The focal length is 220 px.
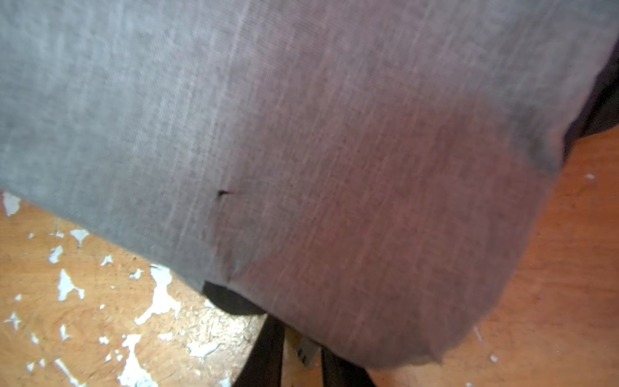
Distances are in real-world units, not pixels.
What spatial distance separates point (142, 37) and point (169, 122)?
1.04 inches

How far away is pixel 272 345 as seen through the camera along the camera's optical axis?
77 mm

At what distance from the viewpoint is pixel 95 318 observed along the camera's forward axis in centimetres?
10.8

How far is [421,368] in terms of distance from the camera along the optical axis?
0.306 feet

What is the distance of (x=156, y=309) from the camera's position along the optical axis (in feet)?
0.34

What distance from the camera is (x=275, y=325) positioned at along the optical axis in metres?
0.09

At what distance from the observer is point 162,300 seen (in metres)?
0.10

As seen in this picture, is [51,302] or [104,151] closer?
[104,151]

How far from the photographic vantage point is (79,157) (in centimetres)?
7.7

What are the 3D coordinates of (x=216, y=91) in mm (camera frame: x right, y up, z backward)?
(-30, 31, -72)

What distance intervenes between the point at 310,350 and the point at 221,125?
0.307 feet

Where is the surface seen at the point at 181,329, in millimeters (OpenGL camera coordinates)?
(-59, -61, -103)

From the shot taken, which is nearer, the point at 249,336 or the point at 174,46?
the point at 174,46

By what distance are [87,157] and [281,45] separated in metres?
0.08

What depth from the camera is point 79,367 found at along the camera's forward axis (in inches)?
4.22

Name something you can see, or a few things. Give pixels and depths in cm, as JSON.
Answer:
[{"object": "pale lettered scrap", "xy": [306, 355], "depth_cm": 9.6}]

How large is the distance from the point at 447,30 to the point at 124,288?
17.1cm
